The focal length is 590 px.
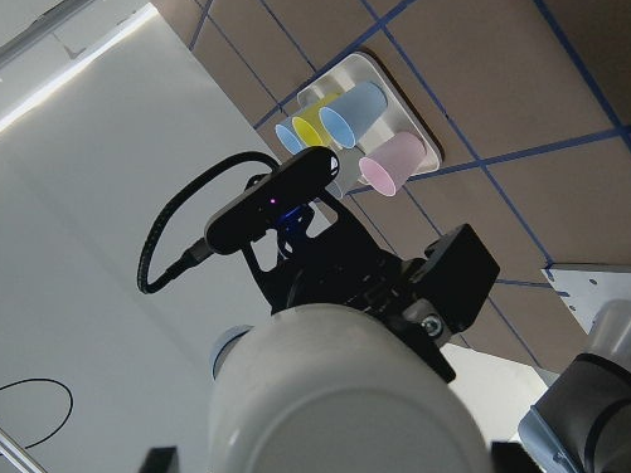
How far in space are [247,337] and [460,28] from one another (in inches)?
23.72

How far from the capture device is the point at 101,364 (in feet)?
7.399

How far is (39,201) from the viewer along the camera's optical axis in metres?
2.182

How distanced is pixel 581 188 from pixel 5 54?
1230 mm

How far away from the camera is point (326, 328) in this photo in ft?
0.494

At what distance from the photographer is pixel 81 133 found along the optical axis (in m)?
2.225

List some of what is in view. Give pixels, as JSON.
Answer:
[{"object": "bright ceiling strip", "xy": [22, 110]}]

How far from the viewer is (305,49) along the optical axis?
3.267 feet

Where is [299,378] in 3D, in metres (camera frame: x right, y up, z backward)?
(-0.003, -0.029, -0.120)

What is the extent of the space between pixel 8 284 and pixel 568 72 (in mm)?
2116

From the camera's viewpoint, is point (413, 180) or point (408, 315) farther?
point (413, 180)

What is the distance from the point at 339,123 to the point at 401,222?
0.338 meters

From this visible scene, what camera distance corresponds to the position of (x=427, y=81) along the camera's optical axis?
2.643 ft

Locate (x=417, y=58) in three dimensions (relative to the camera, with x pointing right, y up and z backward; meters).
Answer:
(0.134, 0.235, -0.789)

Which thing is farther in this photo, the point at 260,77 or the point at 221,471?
the point at 260,77

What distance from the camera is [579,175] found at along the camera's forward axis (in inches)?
28.05

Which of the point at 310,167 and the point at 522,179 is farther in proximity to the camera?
the point at 522,179

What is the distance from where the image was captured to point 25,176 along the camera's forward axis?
2.167m
